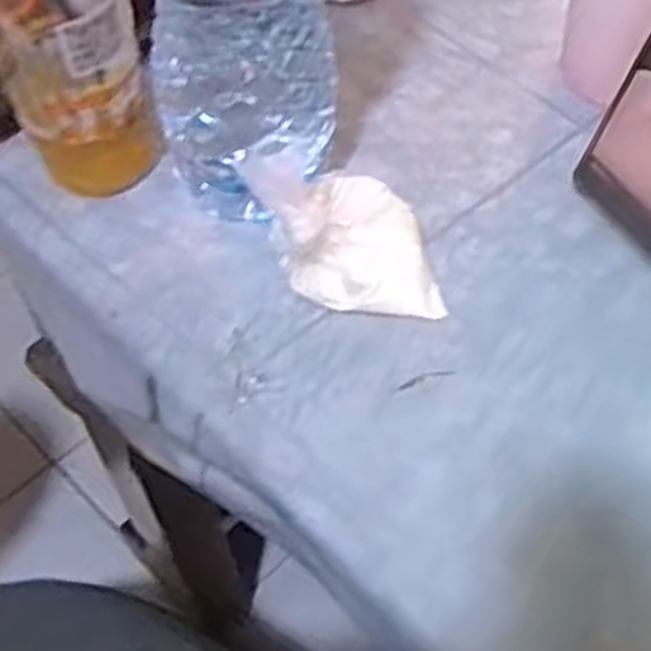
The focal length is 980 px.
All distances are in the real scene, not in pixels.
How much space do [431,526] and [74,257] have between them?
240mm

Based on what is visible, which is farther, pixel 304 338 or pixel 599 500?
pixel 304 338

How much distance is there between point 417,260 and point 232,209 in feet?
0.363

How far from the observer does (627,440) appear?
0.459 metres

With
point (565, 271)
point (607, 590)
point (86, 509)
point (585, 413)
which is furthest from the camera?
point (86, 509)

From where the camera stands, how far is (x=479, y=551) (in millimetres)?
433

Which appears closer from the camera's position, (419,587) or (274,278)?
(419,587)

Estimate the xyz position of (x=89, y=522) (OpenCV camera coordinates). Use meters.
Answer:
(-0.302, 0.255, 1.337)

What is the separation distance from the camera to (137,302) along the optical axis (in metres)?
0.514

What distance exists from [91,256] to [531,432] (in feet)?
0.806

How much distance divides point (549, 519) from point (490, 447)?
0.141 feet

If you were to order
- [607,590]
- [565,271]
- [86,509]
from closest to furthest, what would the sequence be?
[607,590] < [565,271] < [86,509]

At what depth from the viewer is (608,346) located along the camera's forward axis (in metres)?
0.491

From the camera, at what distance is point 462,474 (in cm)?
44.9

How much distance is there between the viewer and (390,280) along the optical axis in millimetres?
491

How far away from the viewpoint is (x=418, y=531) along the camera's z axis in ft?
1.432

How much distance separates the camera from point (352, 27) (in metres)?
0.620

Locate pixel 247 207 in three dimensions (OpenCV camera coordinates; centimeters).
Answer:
(-4.1, -6.5, 54.1)

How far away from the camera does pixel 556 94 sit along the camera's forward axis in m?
0.592

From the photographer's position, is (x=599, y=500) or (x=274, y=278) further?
(x=274, y=278)

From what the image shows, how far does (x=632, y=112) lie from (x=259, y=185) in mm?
205

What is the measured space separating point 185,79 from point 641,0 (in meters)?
0.251

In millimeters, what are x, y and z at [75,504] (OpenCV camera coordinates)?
(-317, 230, 1328)
